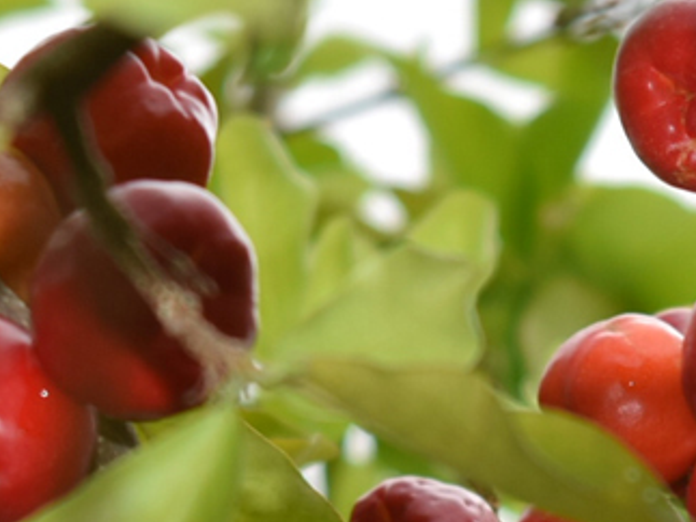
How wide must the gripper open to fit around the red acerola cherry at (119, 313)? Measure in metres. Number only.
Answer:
0.02
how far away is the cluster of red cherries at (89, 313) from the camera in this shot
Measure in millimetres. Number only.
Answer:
209
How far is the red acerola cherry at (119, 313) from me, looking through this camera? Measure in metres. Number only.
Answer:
0.21
